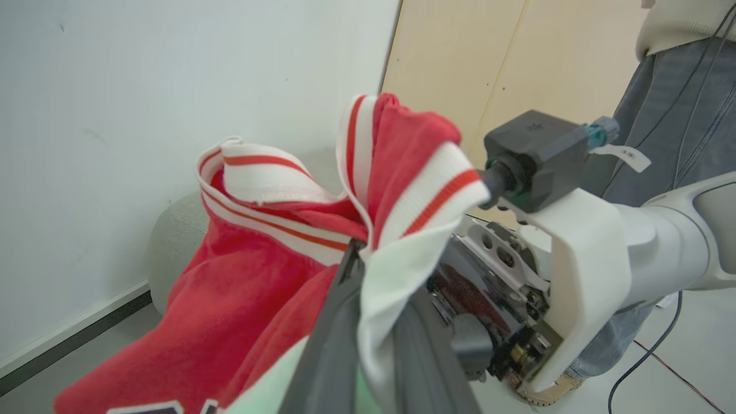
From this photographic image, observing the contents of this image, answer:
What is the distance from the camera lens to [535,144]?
0.368 feet

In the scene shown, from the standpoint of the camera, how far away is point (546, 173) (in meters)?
0.111

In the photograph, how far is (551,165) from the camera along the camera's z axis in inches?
4.29

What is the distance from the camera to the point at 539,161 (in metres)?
0.108

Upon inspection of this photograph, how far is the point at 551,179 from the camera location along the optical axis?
0.370ft

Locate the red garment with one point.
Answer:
(252,276)

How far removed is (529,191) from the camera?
4.55 inches
